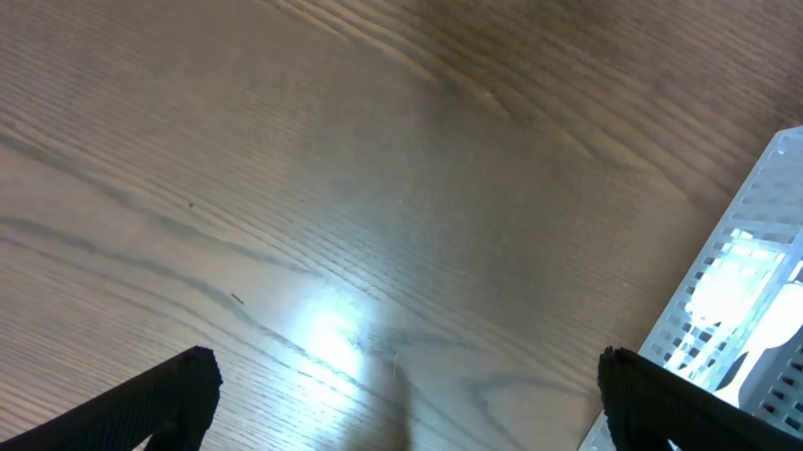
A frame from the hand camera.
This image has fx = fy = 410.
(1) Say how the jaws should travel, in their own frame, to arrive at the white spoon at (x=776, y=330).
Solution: right: 11.8 inches / down: 5.8 inches / forward: 7.3 inches
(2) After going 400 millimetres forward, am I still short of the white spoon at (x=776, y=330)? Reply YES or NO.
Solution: NO
